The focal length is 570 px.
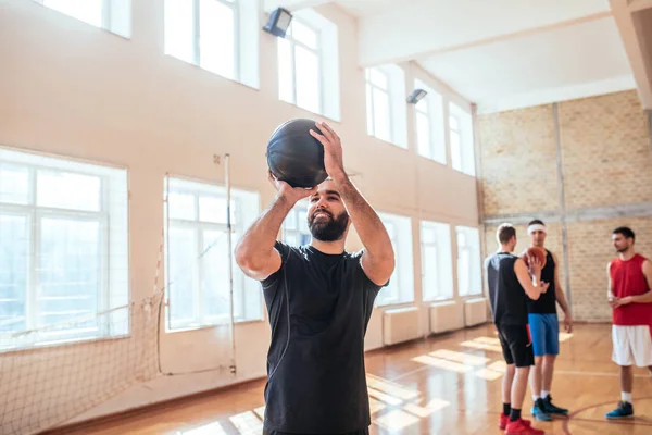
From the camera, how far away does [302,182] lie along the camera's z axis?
181 cm

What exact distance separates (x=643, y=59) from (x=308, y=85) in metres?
5.13

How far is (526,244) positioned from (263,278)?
1228 cm

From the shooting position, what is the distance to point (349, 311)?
176 cm

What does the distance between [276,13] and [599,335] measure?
7909mm

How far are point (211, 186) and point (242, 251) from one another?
5.03 metres

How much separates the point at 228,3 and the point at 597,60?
793cm

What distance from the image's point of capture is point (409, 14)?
8.80 metres

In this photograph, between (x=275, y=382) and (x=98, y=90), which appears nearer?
(x=275, y=382)

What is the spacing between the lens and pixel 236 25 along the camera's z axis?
24.1 ft

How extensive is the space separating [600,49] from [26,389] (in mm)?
11045

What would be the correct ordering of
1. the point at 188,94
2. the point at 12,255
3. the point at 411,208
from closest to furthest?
the point at 12,255
the point at 188,94
the point at 411,208

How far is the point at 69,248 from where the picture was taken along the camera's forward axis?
518 cm

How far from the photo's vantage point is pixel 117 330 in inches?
210

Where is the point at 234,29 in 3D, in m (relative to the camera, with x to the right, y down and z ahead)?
(-1.19, -2.42, 7.33)

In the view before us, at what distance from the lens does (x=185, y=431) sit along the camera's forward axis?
179 inches

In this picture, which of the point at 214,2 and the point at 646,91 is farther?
the point at 646,91

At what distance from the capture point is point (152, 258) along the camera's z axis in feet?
18.6

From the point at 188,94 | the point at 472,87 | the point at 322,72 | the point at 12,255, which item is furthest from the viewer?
the point at 472,87

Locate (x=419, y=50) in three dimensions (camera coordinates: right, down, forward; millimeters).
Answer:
(1445, -2564, 8719)

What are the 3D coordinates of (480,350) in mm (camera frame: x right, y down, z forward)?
(2397, 2061, 8781)

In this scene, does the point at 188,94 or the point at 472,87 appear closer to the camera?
the point at 188,94

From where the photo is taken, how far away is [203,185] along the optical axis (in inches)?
254
